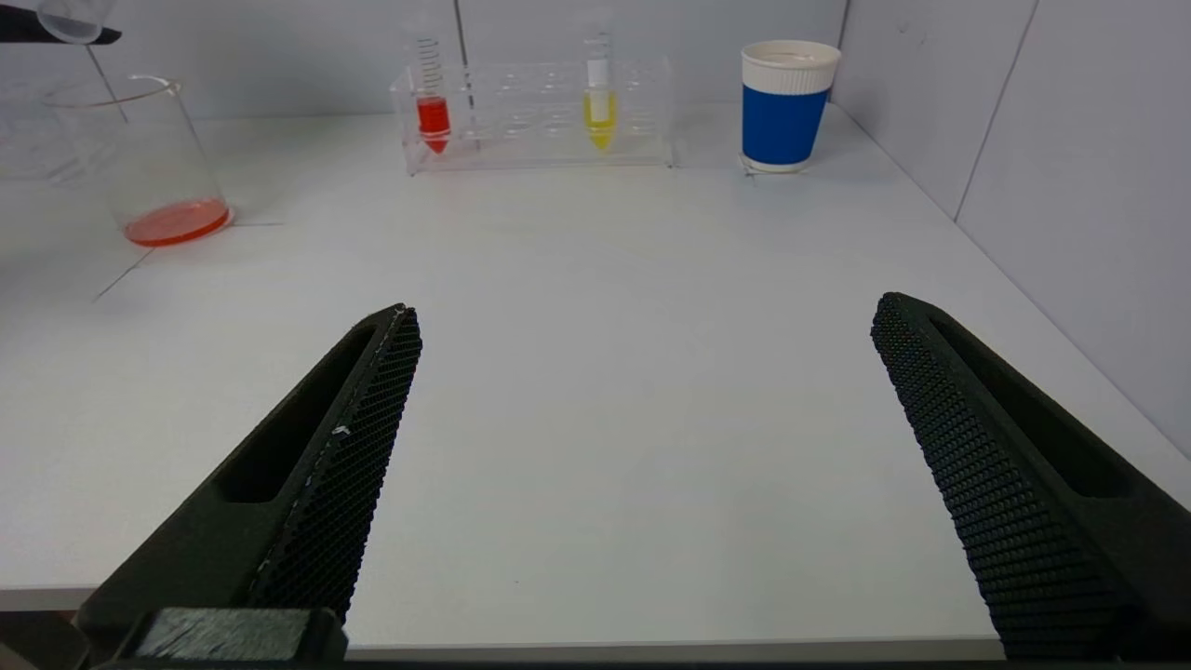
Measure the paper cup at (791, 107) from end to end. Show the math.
Actual size: about 11.0 cm
Endpoints: (791, 40), (791, 171)
Size in the image = 171 - 40 = 131 px
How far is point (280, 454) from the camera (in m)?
0.088
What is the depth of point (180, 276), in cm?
41.8
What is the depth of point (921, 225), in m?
0.442
